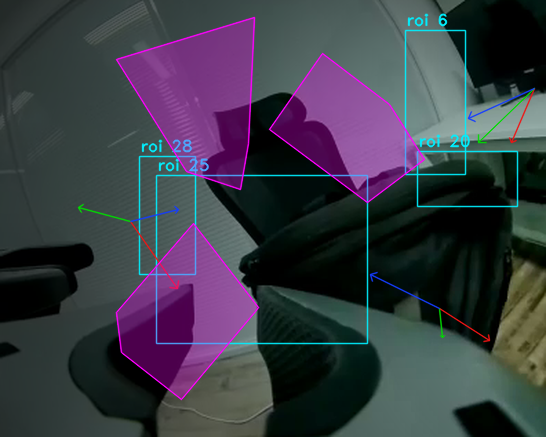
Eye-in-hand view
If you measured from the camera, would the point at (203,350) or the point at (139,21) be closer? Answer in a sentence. That's the point at (139,21).
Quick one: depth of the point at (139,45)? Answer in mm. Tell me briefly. Roughly 674 millimeters from the viewpoint.
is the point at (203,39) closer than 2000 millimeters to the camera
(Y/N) Y
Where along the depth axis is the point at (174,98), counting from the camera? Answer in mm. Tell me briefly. Looks like 778 millimeters.
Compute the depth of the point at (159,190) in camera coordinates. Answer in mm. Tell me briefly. 868 millimeters from the camera.
